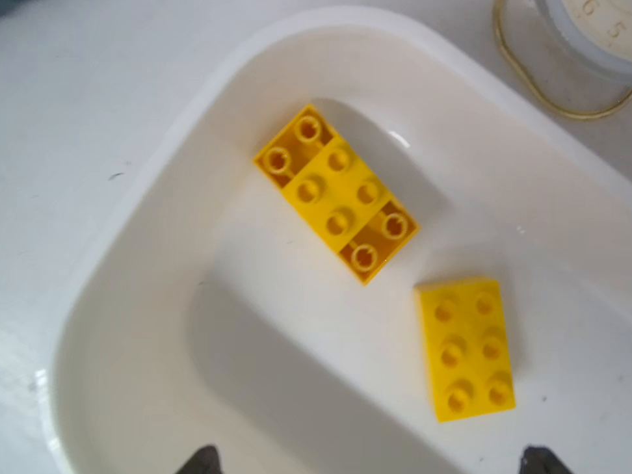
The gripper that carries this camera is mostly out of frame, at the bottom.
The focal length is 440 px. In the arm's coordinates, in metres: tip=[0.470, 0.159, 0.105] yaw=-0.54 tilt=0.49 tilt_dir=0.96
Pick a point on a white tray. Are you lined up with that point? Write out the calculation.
White tray: at (223, 341)
Going straight down, the gripper lands at: (353, 351)
Gap right in the picture ≈ -0.055 m
Gap up in the picture ≈ 0.004 m
Picture right, in the arm's axes = (cos(yaw), sin(yaw)) = (cos(-0.54), sin(-0.54)) = (0.858, -0.514)
Picture up, in the arm's axes = (-sin(yaw), cos(yaw)) = (0.514, 0.858)
Move = gap right · picture right + gap up · picture up = -0.055 · (0.858, -0.514) + 0.004 · (0.514, 0.858) = (-0.045, 0.032) m
Goal = tip + move = (0.470, 0.159) + (-0.045, 0.032) = (0.425, 0.191) m
Length of the move = √((-0.045)² + 0.032²) = 0.055 m
Lined up (within 0.02 m)? 0.055 ≥ 0.02, so no
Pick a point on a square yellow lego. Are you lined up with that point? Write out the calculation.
Square yellow lego: at (461, 308)
Going straight down, the gripper lands at: (353, 351)
Gap right in the picture ≈ 0.042 m
Gap up in the picture ≈ 0.020 m
Picture right, in the arm's axes = (cos(yaw), sin(yaw)) = (cos(-0.54), sin(-0.54)) = (0.858, -0.514)
Picture up, in the arm's axes = (-sin(yaw), cos(yaw)) = (0.514, 0.858)
Move = gap right · picture right + gap up · picture up = 0.042 · (0.858, -0.514) + 0.020 · (0.514, 0.858) = (0.046, -0.004) m
Goal = tip + move = (0.470, 0.159) + (0.046, -0.004) = (0.516, 0.155) m
Length of the move = √(0.046² + (-0.004)²) = 0.046 m
Lined up (within 0.02 m)? 0.046 ≥ 0.02, so no
